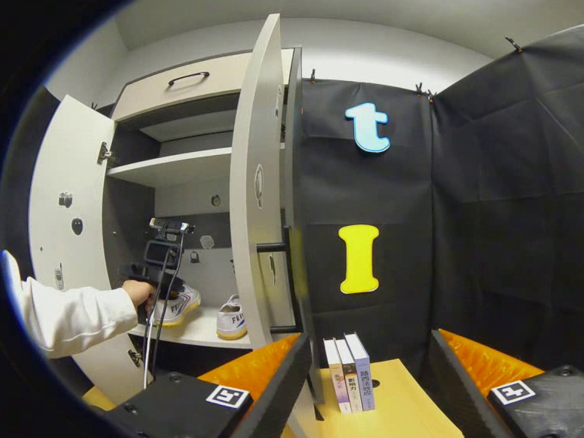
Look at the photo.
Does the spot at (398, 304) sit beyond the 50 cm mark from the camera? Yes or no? Yes
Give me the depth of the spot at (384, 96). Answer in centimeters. 110.9 cm
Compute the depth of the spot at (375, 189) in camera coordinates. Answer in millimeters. 1056 mm
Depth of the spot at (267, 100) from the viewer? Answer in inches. 12.0 in
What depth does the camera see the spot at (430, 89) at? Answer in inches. 45.5 in
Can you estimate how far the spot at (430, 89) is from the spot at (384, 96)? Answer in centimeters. 37.5 cm
